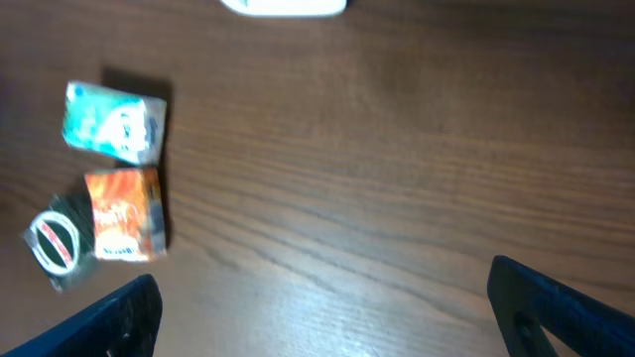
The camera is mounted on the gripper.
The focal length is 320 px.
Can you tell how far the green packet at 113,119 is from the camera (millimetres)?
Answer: About 238 millimetres.
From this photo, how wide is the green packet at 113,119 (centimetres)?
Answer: About 5.0 centimetres.
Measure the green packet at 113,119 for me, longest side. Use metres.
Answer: About 0.074 metres.
